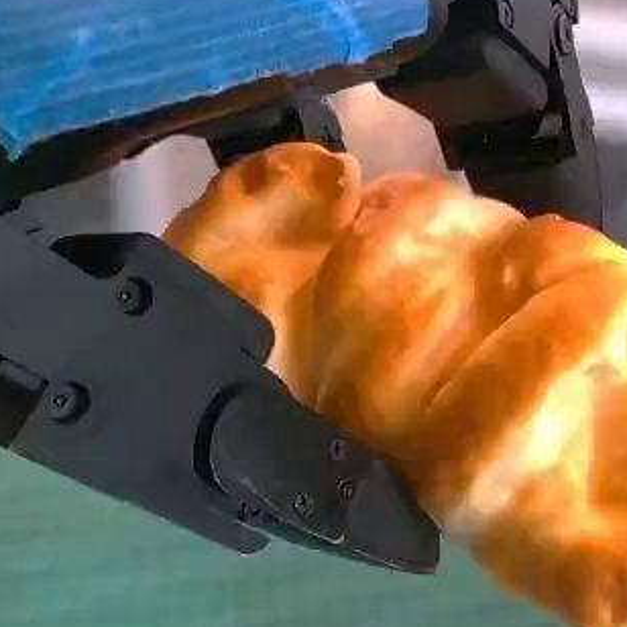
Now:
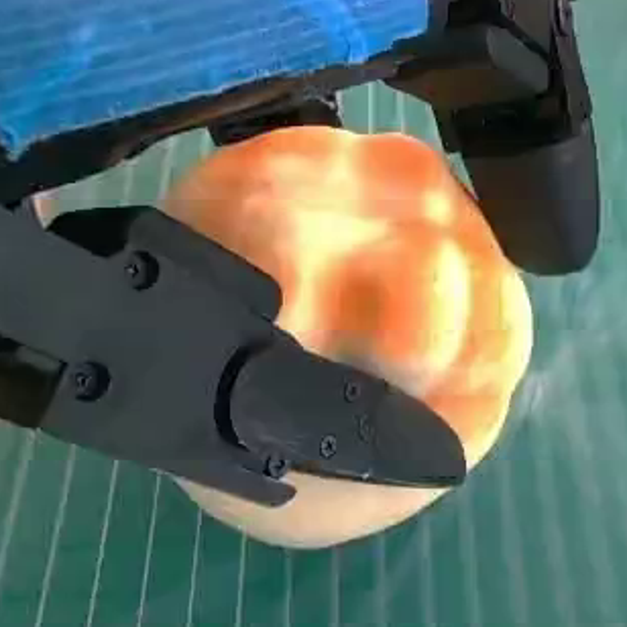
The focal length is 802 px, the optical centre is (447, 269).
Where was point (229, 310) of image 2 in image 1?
on the gripper
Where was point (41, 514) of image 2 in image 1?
out of view
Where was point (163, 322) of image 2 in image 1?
on the gripper
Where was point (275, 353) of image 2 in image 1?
on the gripper
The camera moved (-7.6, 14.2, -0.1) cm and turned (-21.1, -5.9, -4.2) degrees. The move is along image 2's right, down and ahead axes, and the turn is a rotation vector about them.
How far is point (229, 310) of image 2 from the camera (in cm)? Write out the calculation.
In image 1: it moves with the camera, so can't triangulate
Estimated depth ≈ 9.1 cm
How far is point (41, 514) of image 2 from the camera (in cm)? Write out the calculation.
In image 1: out of view, so can't triangulate
Estimated depth ≈ 16.8 cm
